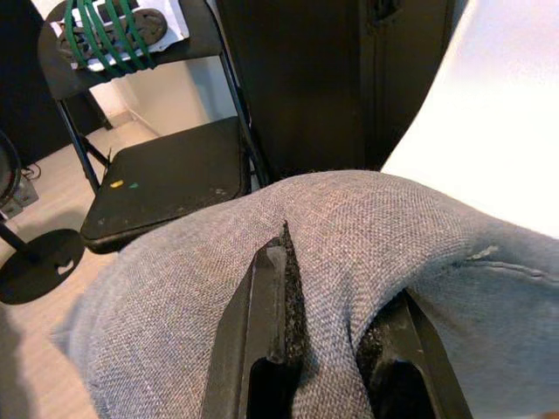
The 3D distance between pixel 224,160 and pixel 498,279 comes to 746 millimeters.
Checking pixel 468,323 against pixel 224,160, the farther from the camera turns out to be pixel 224,160.
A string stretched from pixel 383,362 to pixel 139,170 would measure 894 millimeters.
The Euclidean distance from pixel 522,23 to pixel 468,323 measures 624 millimeters.
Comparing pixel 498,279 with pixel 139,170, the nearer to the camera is pixel 498,279.
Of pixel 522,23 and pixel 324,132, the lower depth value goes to pixel 522,23.
